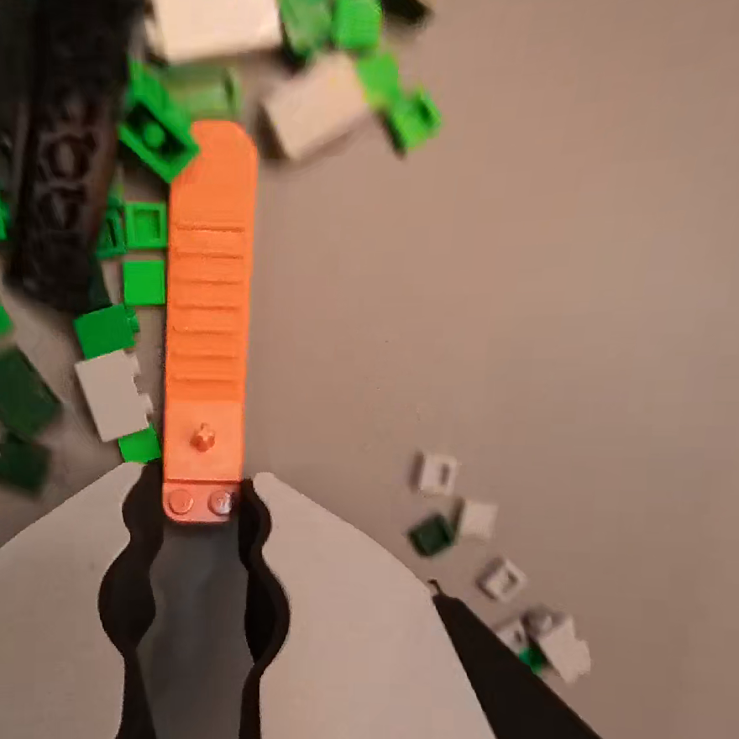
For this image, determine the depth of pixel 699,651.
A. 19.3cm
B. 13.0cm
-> A. 19.3cm
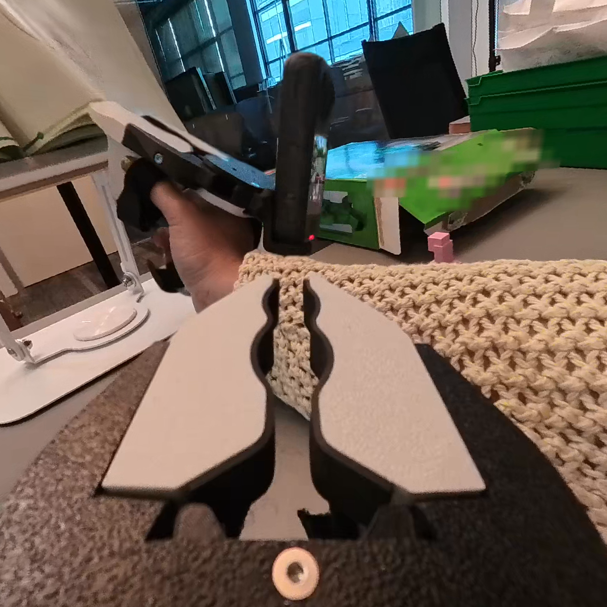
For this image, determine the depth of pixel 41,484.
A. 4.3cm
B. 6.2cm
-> B. 6.2cm
